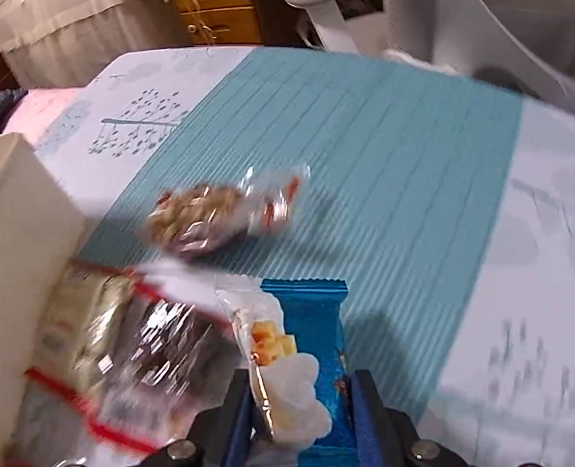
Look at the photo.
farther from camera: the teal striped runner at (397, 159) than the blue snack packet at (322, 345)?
yes

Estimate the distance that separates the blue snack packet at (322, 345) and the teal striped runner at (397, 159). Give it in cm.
~13.0 centimeters

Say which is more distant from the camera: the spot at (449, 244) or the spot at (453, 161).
the spot at (453, 161)

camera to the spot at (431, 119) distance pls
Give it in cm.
~22.1 centimeters

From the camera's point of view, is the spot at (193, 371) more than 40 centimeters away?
no

